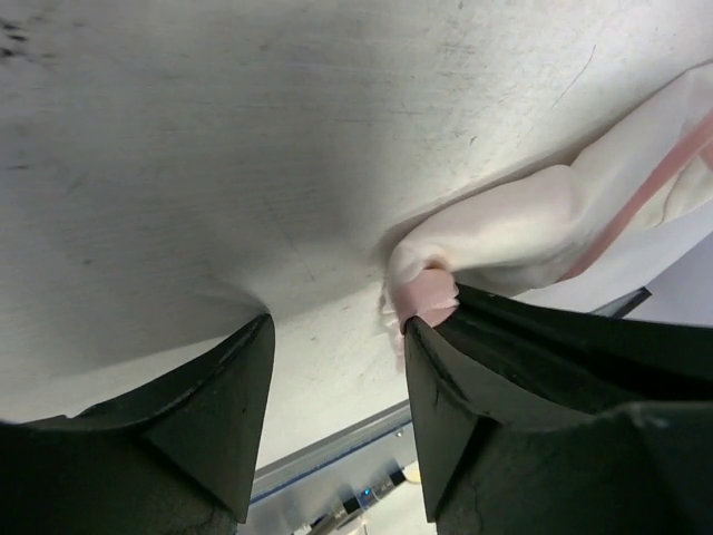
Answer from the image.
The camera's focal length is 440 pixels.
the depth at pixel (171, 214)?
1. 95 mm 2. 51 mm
1
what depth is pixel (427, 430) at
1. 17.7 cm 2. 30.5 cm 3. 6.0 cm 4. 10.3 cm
4
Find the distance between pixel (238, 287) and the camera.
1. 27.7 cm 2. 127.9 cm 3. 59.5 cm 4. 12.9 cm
4
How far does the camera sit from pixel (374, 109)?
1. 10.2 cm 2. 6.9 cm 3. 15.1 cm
1
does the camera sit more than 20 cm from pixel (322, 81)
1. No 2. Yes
1
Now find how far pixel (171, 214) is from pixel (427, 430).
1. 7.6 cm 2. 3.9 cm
1
